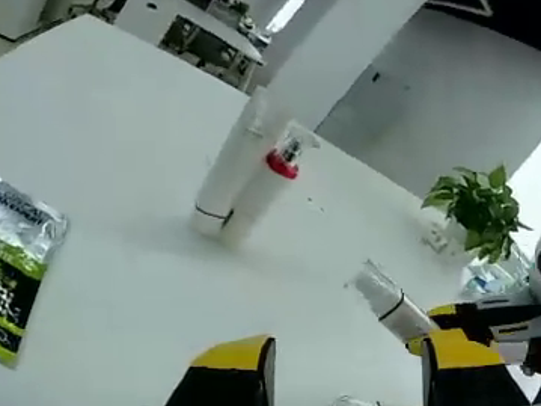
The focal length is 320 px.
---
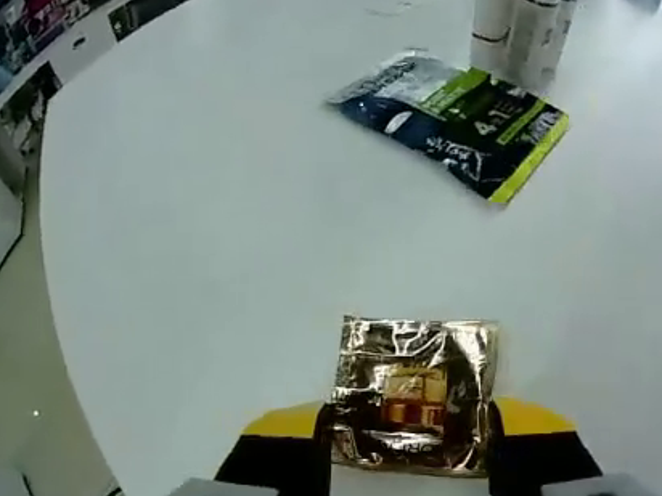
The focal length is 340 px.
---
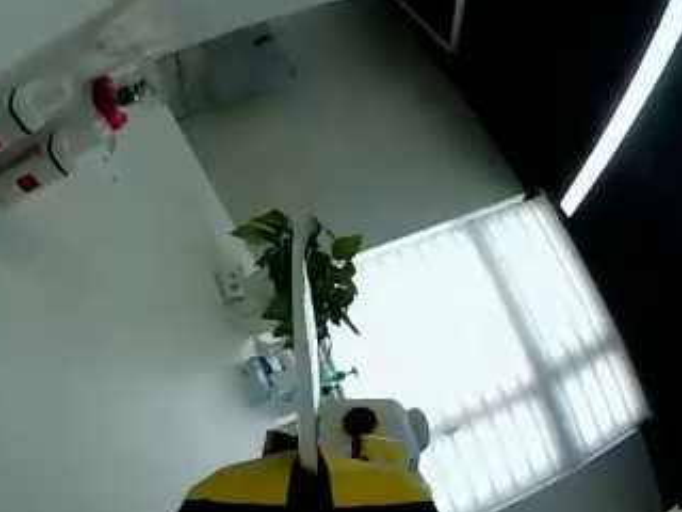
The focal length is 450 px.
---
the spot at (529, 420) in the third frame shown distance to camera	2.36 m.
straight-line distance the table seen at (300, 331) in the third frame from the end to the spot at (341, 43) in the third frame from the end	2.70 m.
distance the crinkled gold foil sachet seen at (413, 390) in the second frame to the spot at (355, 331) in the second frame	0.03 m.
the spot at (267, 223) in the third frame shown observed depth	1.19 m.
